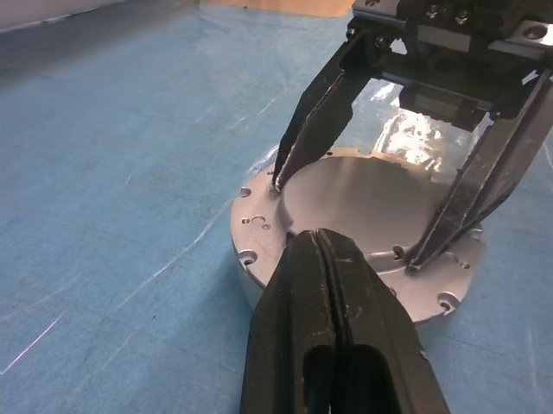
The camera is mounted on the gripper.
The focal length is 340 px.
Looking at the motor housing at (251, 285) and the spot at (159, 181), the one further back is the spot at (159, 181).
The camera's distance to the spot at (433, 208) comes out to 0.120 m.
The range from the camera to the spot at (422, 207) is 0.120 m.
